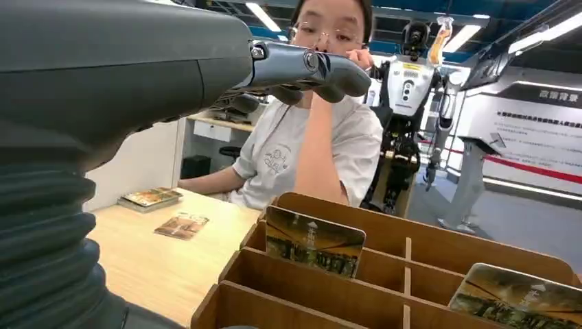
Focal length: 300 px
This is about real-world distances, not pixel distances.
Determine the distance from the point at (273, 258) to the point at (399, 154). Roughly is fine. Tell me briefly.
Somewhere around 192 centimetres.
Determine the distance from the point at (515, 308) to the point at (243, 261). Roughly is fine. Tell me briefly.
Somewhere around 13 centimetres.
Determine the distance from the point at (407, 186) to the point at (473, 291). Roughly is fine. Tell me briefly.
Somewhere around 204 centimetres.
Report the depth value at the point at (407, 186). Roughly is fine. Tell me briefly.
204 centimetres from the camera.
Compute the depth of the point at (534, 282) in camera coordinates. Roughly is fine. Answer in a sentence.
The point at (534, 282) sits about 13 centimetres away.
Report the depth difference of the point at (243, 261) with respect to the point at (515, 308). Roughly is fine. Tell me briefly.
4 centimetres.
